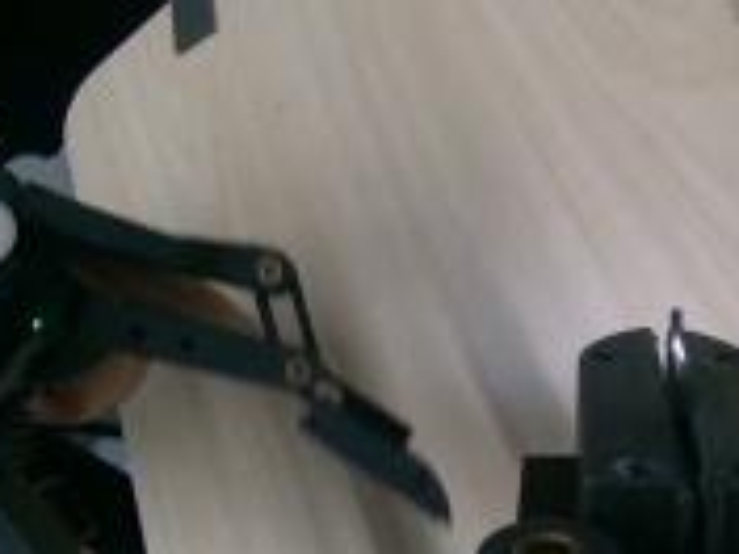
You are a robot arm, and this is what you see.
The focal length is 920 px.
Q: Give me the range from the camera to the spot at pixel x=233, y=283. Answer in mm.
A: The camera is 209 mm from the spot at pixel x=233, y=283.
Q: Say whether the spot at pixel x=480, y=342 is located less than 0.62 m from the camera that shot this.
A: yes
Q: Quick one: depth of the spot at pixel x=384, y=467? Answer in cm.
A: Depth: 20.5 cm.
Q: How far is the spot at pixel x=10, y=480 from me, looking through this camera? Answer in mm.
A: I'd estimate 207 mm.
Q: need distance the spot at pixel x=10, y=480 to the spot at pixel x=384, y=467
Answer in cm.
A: approx 7.7 cm
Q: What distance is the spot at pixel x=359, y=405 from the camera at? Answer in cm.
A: 20.7 cm from the camera.
